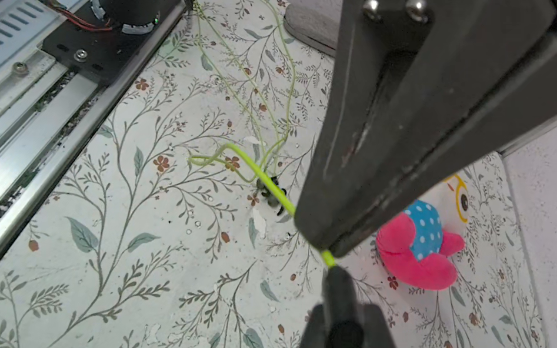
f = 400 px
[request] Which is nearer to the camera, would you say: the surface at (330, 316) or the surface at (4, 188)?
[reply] surface at (330, 316)
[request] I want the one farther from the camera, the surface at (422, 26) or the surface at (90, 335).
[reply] surface at (90, 335)
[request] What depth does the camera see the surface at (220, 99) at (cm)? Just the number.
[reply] 50.8
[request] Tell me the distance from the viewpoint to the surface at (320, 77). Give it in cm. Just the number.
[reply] 63.2
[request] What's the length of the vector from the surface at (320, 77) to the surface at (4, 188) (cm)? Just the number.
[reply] 42.0
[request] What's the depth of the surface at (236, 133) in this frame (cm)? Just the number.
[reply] 50.1
